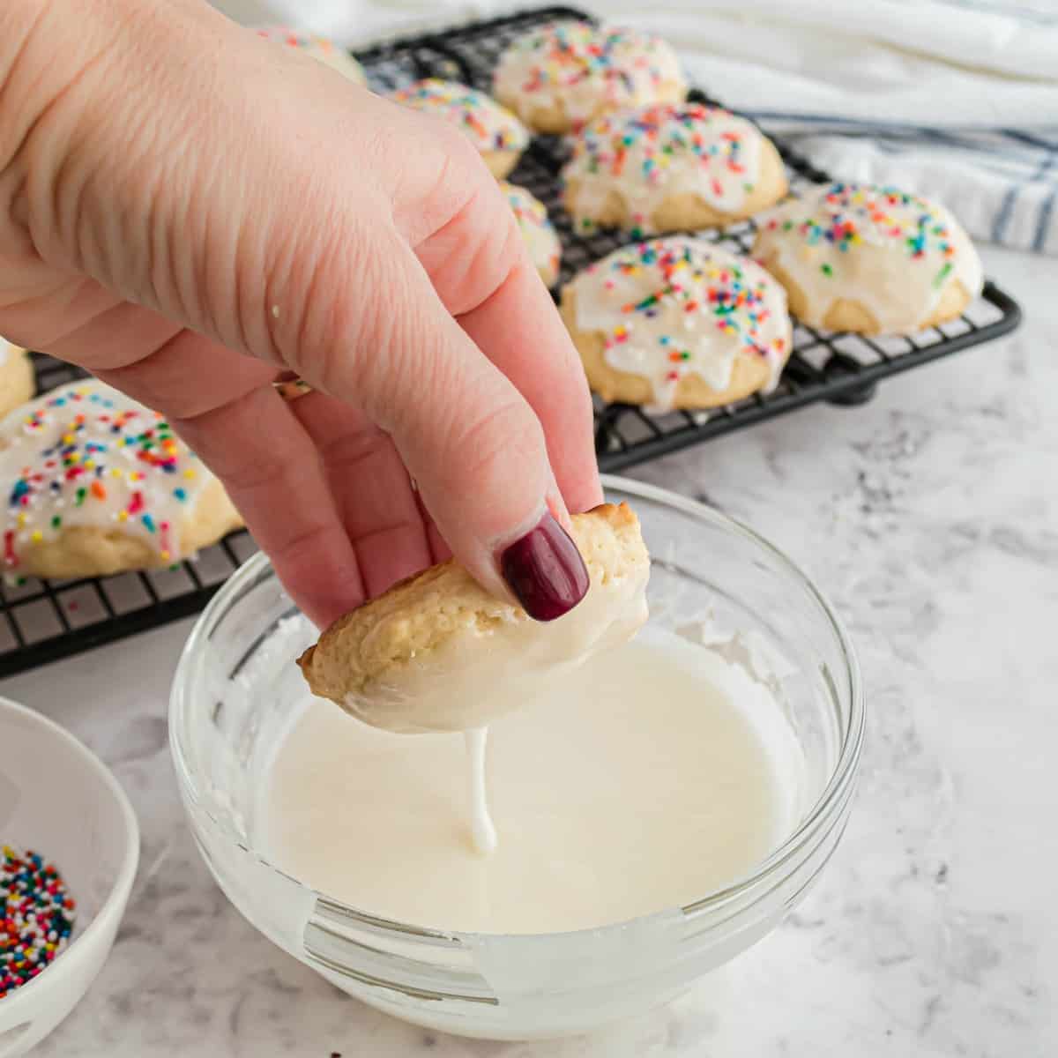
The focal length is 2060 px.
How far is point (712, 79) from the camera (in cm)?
75.9
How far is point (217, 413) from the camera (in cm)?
42.7
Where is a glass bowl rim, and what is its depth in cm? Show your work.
Location: (692, 908)
Opposite edges: (174, 744), (861, 728)
Size in pixels = √((861 − 174)² + (744 − 728)²) = 687 px
Real size ≈ 12.9 cm
Distance from the camera = focal length × real size ÷ size in pixels = 2060 × 12.9 ÷ 687 = 38.7 cm
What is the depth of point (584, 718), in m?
0.436
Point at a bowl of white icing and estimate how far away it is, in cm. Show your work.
Location: (561, 779)
Opposite edges: (206, 853), (862, 737)
Size in pixels = √((862 − 206)² + (853 − 737)²) = 666 px
Real size ≈ 13.5 cm
Distance from the camera = focal length × real size ÷ size in pixels = 2060 × 13.5 ÷ 666 = 41.8 cm
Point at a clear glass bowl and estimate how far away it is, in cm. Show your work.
Location: (550, 964)
Opposite edges: (201, 848), (862, 737)
Size in pixels = √((862 − 201)² + (848 − 737)²) = 670 px
Real size ≈ 12.5 cm
Distance from the camera = focal length × real size ÷ size in pixels = 2060 × 12.5 ÷ 670 = 38.4 cm
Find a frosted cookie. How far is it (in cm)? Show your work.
Location: (475, 637)
Opposite edges: (316, 694), (646, 573)
Size in pixels = √((646 − 316)² + (694 − 573)²) = 351 px
Real size ≈ 6.3 cm
Distance from the camera = focal length × real size ÷ size in pixels = 2060 × 6.3 ÷ 351 = 37.0 cm
